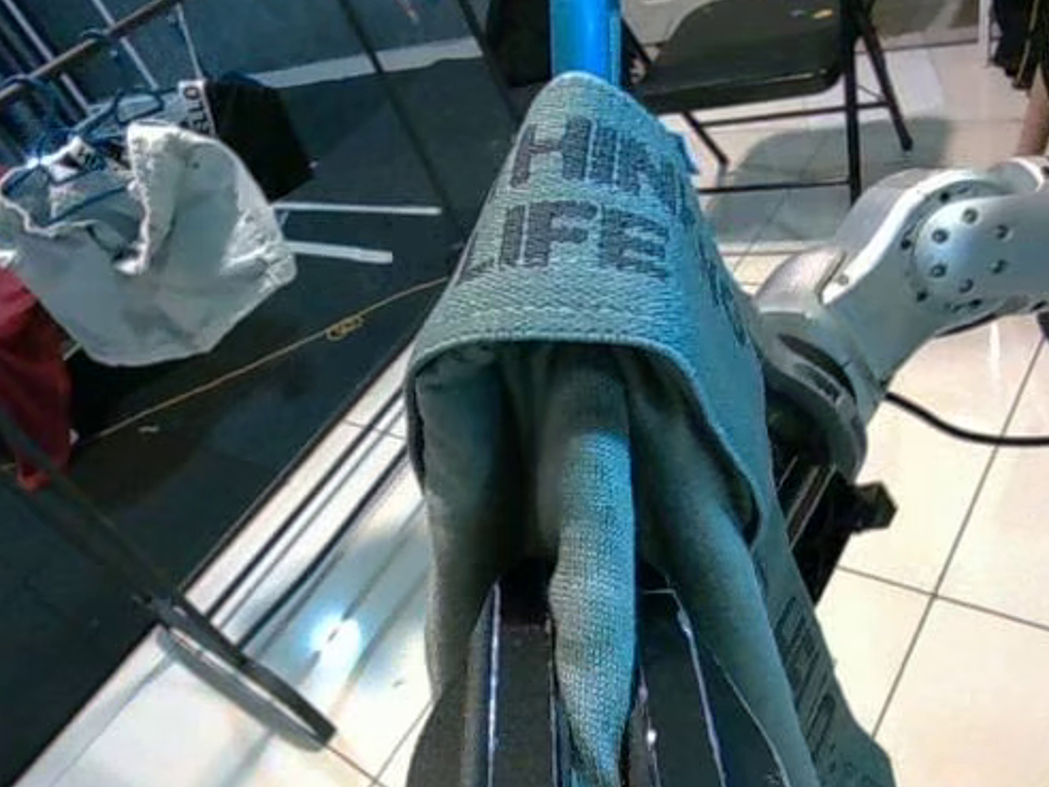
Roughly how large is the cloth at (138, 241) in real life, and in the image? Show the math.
Actual size ≈ 25.1 cm
Endpoints: (82, 174), (219, 337)
Size in the image = sqrt((219 - 82)^2 + (337 - 174)^2) = 213 px
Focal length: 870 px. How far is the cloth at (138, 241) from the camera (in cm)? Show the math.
Distance from the camera = focal length * actual size / size in the image = 870 * 25.1 / 213 = 102.5 cm
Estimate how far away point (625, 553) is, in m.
0.086
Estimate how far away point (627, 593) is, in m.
0.079
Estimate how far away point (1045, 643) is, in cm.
103.2
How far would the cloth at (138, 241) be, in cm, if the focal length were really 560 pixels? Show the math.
Distance from the camera = focal length * actual size / size in the image = 560 * 25.1 / 213 = 66.0 cm
